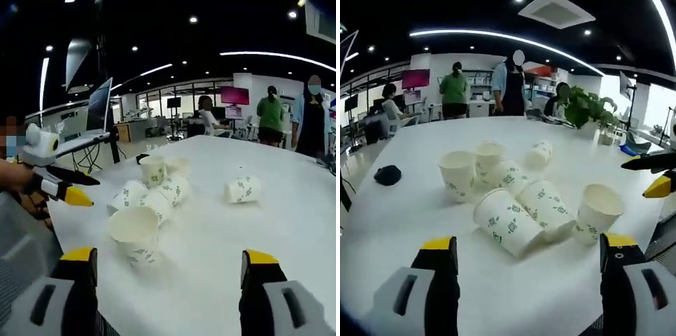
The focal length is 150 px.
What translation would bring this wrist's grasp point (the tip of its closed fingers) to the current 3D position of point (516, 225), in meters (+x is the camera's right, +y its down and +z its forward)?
(-0.004, 0.020, 0.047)

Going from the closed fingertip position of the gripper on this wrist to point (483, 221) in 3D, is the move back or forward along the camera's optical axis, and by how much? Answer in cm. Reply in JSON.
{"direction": "forward", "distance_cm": 6.5}

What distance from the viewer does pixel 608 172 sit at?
41.3 centimetres

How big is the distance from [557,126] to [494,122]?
44.8 cm

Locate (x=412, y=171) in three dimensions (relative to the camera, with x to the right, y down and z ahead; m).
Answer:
(-0.280, 0.009, 0.366)

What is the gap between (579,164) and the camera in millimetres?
458

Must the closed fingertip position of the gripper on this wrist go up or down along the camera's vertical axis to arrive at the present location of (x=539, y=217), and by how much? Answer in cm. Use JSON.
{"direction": "down", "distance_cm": 2.1}

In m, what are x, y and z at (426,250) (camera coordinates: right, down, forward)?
(-0.055, 0.053, 0.076)

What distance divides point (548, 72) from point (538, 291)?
22.796 ft

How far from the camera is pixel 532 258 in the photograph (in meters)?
0.181

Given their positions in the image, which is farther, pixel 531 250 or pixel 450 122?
pixel 450 122

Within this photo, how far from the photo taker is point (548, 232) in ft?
0.610

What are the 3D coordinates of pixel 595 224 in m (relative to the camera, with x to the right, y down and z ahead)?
(0.115, 0.077, 0.163)

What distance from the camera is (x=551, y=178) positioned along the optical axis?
1.209 ft

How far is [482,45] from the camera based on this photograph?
3.627 m

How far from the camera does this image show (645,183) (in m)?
0.355

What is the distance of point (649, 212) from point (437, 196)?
0.510 m

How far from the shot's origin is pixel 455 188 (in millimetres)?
254

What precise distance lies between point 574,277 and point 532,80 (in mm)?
4407

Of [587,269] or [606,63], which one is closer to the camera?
[587,269]

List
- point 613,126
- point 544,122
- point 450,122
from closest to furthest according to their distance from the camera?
point 613,126 → point 450,122 → point 544,122

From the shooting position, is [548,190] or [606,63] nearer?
[548,190]

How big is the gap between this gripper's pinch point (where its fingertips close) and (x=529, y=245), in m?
0.066

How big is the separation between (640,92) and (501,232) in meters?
6.190

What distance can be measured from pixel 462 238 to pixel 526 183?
143 mm

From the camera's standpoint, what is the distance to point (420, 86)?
231.7cm

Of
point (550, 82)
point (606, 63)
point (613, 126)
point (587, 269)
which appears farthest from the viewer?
point (550, 82)
